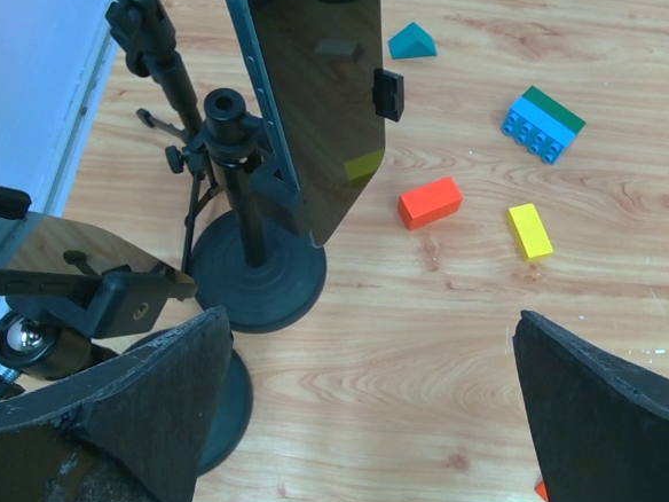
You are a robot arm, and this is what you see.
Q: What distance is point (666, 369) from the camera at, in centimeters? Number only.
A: 38.5
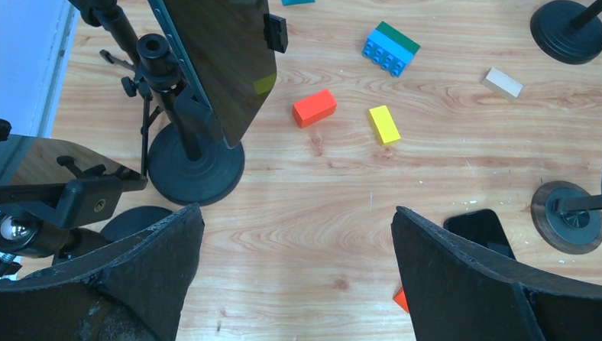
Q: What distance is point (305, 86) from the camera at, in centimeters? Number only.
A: 44.5
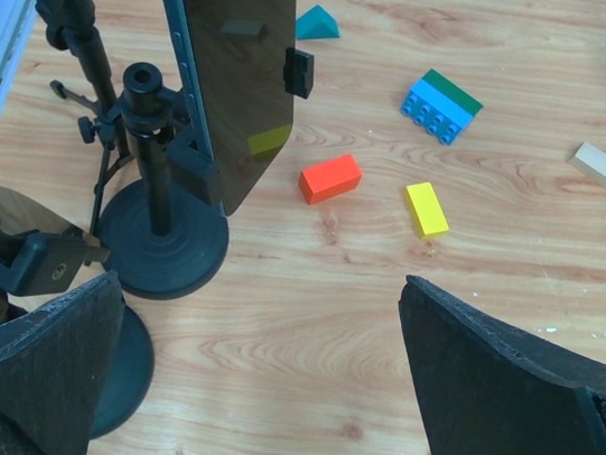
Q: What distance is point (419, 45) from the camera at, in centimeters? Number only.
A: 54.7
